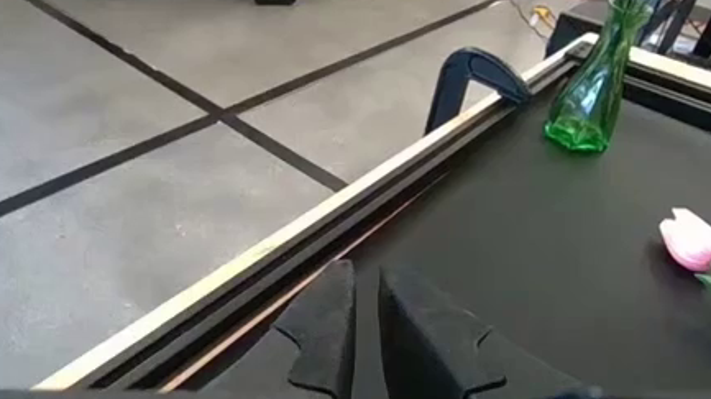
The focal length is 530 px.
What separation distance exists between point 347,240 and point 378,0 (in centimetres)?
335.6

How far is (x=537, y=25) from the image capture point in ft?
11.28

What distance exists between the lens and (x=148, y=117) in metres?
2.06

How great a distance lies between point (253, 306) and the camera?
0.31 m

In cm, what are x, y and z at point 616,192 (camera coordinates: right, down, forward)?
(21.6, -0.6, 45.5)

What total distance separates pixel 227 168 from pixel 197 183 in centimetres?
12.6

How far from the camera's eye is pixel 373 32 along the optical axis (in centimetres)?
302.8

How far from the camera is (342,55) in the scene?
2743mm

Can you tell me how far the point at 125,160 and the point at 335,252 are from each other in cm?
167.4

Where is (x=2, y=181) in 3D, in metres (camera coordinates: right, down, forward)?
(-1.154, -0.059, 1.656)

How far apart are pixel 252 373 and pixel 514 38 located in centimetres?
342.9

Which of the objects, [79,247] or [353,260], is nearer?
[353,260]

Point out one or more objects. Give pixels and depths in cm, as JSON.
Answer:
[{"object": "clamp", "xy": [475, 69], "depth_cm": 54.8}]

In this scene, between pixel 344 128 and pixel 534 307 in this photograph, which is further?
pixel 344 128

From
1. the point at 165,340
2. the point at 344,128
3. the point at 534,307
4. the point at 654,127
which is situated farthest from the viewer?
the point at 344,128

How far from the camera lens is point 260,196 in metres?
1.75

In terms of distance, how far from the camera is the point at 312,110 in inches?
88.32

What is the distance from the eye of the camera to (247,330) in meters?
0.30
